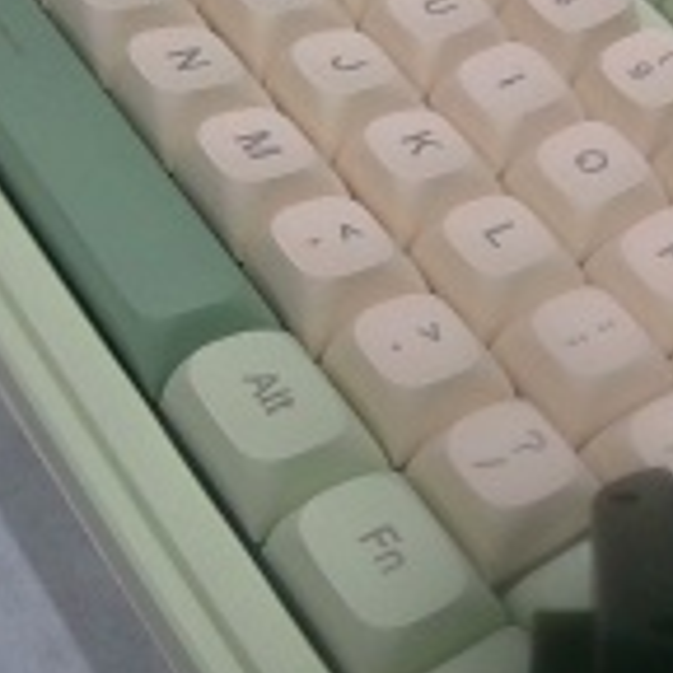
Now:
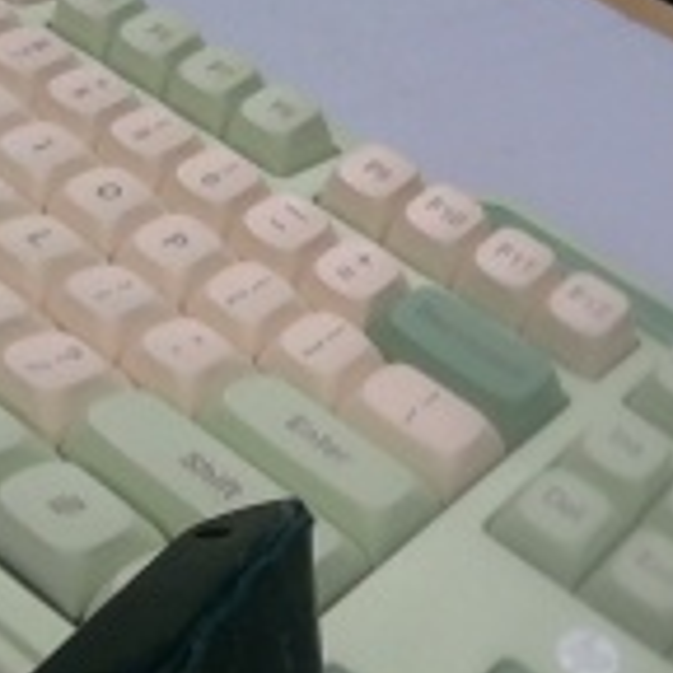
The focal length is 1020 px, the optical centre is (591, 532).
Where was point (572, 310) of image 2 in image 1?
out of view
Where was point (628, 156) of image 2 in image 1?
out of view
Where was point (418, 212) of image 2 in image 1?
out of view
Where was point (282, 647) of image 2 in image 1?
on the gripper
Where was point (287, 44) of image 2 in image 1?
out of view
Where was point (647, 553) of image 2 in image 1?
out of view
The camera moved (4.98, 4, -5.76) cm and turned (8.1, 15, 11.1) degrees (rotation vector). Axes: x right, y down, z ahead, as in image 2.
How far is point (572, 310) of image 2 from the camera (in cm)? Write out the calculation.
Same point in image 1: out of view, so can't triangulate
Depth ≈ 20.5 cm
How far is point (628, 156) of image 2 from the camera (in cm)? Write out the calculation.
Same point in image 1: out of view, so can't triangulate
Depth ≈ 34.6 cm
